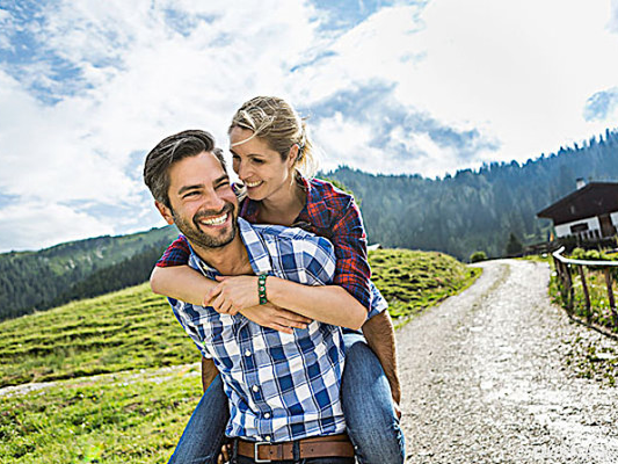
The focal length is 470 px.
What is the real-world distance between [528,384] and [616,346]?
220 cm

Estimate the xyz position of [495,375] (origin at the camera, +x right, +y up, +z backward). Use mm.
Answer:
(3057, -2345, -7739)

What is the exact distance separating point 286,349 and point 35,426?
391 inches

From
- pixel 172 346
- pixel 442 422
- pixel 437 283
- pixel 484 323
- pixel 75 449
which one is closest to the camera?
pixel 442 422

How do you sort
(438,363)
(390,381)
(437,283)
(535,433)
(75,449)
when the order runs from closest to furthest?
(390,381)
(535,433)
(75,449)
(438,363)
(437,283)

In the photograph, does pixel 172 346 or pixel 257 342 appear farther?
pixel 172 346

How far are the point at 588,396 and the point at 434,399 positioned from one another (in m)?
2.04

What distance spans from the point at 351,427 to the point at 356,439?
5 cm

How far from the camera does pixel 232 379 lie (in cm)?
245

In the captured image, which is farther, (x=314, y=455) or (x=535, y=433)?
(x=535, y=433)

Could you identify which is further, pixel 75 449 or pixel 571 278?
pixel 571 278

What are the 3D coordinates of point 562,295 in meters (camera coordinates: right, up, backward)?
(7.36, -1.83, -13.68)

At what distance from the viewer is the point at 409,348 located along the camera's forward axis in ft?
37.2

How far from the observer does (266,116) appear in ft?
8.75

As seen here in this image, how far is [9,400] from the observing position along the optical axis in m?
12.7

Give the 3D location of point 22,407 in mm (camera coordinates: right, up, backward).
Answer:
(-6888, -4224, -11433)

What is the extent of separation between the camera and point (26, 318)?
120 feet

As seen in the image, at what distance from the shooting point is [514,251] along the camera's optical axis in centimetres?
6221

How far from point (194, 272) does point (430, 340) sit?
10.2m

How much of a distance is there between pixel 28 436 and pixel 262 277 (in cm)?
928

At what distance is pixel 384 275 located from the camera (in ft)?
90.0

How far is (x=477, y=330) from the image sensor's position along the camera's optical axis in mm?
12029

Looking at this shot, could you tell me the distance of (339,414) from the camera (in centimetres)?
233
